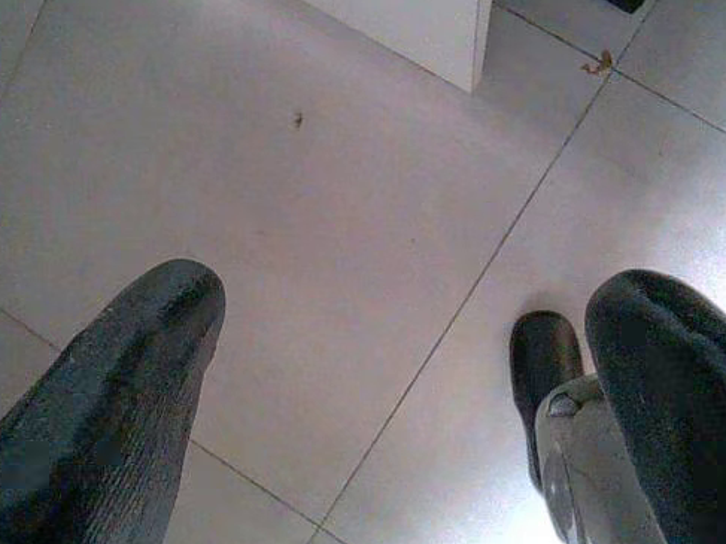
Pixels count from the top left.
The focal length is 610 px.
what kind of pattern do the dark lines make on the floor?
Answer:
they're thin straight lines that cross to form a grid.
What's the camera depth reading for the surface at 714,416 (millimetres)? Leave out the unit.
Answer:
70
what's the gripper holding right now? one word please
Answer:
nothing
What's the z-distance of the floor tiles at 331,200 from the camera (millimetres)? Leave out the unit.
Answer:
651
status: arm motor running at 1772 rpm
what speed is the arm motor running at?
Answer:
the arm motor is running at 1772 rpm.
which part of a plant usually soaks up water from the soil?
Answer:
the roots
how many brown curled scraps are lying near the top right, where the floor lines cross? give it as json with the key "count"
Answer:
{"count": 1}
